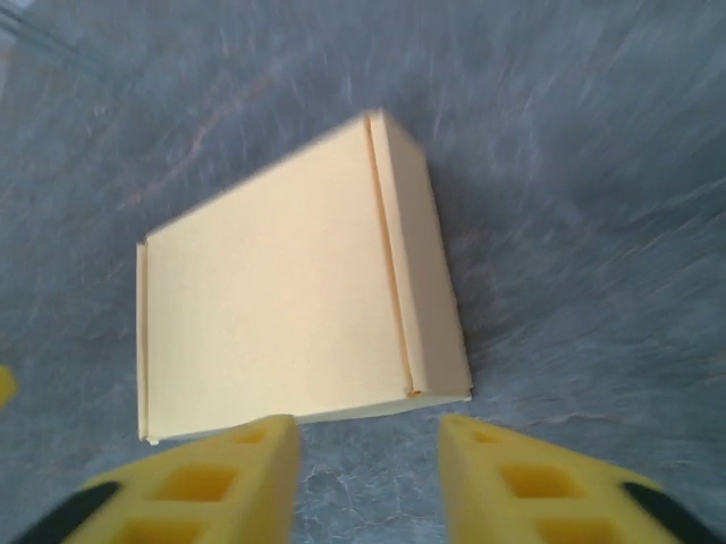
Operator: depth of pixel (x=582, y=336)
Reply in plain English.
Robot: Roughly 151 millimetres from the viewpoint.
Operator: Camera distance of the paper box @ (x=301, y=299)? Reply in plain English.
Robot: 166 millimetres or so.
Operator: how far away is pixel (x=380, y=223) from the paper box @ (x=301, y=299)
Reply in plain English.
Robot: Looks like 42 millimetres.
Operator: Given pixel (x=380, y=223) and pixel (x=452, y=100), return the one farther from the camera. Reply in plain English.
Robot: That's pixel (x=452, y=100).
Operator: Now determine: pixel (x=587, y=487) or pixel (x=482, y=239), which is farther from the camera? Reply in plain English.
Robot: Pixel (x=482, y=239).
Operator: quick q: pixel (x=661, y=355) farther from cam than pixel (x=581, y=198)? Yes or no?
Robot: No
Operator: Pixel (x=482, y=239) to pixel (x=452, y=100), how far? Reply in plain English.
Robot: Roughly 67 millimetres in a straight line.
